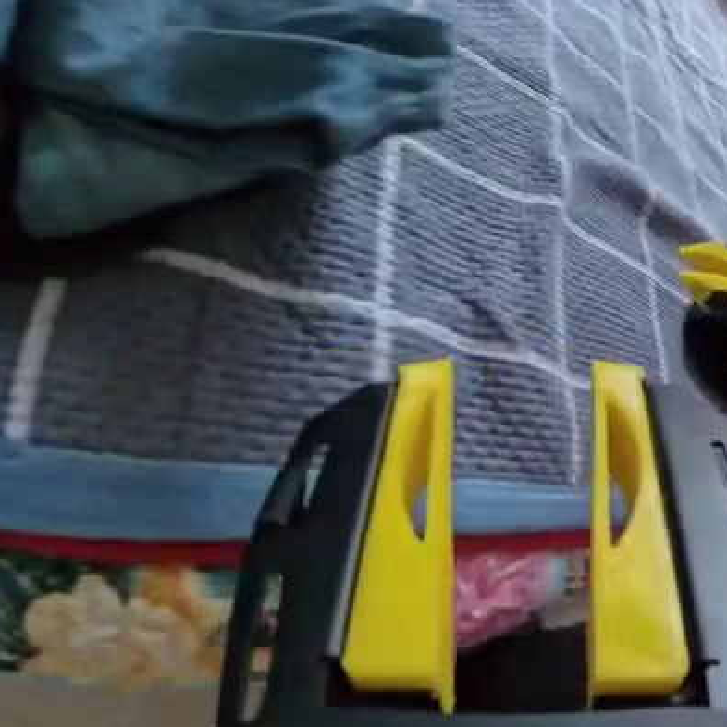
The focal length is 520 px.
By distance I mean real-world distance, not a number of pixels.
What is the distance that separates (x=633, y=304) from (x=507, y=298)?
0.20m

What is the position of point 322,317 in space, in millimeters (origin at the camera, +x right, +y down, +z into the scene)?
(-25, -28, 320)

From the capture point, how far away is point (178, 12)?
0.765ft

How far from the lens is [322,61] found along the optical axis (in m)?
0.21

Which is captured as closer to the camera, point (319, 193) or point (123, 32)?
point (123, 32)

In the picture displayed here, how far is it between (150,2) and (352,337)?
22.1 centimetres

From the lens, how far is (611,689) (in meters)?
0.06

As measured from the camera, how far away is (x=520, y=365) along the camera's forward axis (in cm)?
39.5

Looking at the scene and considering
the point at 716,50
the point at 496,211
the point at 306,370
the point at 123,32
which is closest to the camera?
the point at 123,32

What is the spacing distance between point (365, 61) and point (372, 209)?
0.14m

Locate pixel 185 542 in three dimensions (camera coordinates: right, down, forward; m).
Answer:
(-0.091, 0.086, 0.251)

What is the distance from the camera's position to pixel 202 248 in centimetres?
29.5

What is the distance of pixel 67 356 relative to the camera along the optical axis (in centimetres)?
24.7

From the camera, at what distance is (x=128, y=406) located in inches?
10.11

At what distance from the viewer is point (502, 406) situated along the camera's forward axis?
0.37m

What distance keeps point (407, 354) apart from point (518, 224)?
7.31 inches

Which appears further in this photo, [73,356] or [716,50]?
[716,50]

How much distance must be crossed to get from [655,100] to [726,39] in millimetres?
948

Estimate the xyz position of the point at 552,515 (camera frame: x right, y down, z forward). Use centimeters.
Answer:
(13.9, 11.7, 36.8)

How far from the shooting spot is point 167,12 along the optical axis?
0.23 metres

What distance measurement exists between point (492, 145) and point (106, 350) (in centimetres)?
37.0

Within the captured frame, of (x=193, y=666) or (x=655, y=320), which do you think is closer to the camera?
(x=193, y=666)

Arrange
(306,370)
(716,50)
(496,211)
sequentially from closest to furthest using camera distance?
(306,370) → (496,211) → (716,50)
